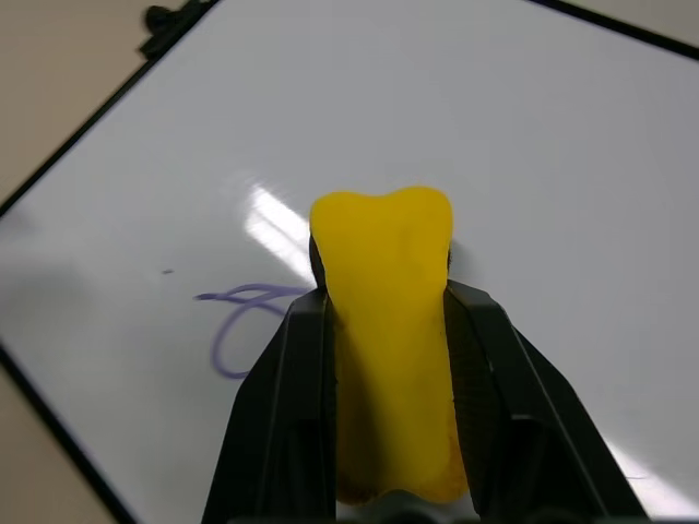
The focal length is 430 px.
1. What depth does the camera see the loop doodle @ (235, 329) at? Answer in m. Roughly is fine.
0.12 metres.
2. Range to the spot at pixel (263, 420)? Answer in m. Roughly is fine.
0.06 metres.
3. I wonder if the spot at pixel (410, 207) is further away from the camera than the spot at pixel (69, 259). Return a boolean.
False
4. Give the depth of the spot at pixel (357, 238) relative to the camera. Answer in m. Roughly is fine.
0.10 metres.
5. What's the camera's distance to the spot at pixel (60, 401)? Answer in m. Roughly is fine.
0.12 metres.
